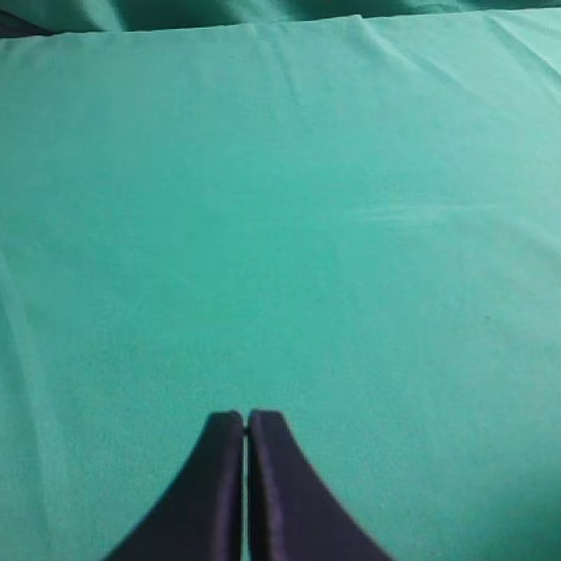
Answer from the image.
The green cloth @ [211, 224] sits 27.6 centimetres from the gripper's fingertips.
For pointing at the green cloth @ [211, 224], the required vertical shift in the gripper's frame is down.
